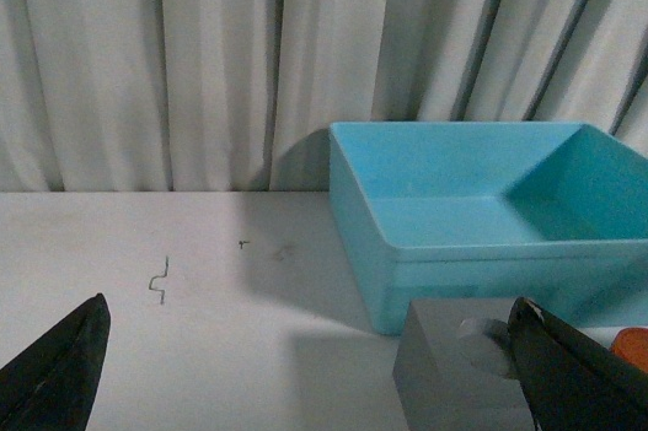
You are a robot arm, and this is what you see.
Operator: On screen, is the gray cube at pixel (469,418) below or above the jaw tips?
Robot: In the photo, the gray cube at pixel (469,418) is below the jaw tips.
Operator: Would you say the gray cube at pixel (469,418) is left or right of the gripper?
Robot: Right, no doubt.
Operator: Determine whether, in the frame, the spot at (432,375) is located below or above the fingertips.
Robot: The spot at (432,375) appears below the fingertips in the frame.
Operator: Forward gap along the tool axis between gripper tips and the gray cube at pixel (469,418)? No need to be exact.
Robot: 9 cm or so.
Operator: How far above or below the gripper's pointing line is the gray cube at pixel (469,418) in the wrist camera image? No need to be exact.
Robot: Move 17 cm down.
